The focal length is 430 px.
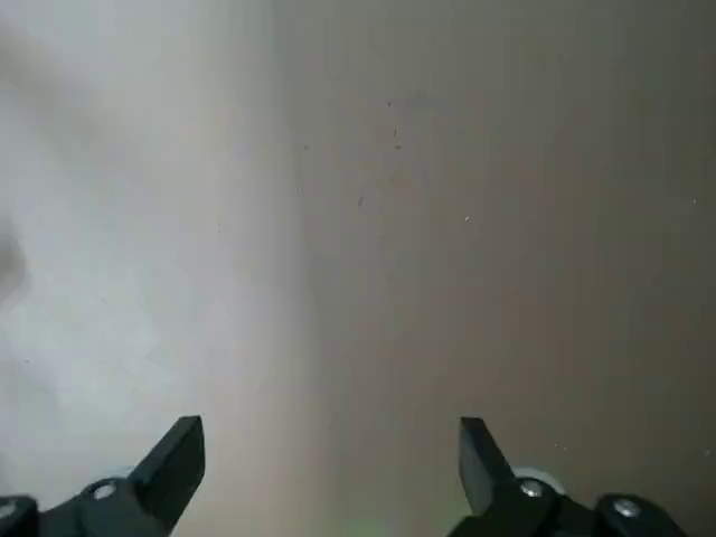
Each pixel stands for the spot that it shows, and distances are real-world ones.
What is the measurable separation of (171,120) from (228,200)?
12.5 cm

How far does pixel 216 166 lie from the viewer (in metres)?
0.570

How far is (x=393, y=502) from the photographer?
25.85 inches

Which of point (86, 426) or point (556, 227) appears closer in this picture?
point (556, 227)

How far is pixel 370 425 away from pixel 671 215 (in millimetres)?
510

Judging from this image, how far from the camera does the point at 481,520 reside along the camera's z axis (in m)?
0.080

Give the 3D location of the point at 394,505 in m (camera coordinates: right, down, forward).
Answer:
(0.053, 0.358, 0.657)

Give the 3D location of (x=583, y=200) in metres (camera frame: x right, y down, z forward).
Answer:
(0.301, -0.094, 0.579)

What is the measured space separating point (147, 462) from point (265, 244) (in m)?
0.494

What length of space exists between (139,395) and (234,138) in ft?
1.286

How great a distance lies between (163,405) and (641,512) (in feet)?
2.154

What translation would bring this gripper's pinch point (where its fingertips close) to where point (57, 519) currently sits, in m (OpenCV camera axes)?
(-0.058, 0.000, -0.061)

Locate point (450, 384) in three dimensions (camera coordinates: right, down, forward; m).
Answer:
(0.131, 0.164, 0.624)

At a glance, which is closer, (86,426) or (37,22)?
(37,22)

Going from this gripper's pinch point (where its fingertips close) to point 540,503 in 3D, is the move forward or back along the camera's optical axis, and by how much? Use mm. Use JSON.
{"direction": "back", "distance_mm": 65}

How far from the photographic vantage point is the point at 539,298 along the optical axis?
1.976 feet

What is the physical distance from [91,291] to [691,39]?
85.6 centimetres

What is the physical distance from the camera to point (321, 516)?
2.165 feet

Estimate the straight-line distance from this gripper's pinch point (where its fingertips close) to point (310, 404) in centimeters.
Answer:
49.7

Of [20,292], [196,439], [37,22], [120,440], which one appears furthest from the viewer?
[120,440]

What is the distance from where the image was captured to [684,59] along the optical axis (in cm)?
54.9

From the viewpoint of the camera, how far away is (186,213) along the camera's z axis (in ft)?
1.903

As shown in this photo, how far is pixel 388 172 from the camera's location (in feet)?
1.878

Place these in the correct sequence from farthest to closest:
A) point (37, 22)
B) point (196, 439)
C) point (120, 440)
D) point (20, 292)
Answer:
point (120, 440) → point (20, 292) → point (37, 22) → point (196, 439)

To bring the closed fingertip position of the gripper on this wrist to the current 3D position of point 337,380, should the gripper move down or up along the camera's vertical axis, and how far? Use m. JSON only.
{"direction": "down", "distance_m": 0.104}

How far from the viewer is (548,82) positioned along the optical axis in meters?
0.553

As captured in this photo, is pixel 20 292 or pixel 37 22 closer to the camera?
pixel 37 22
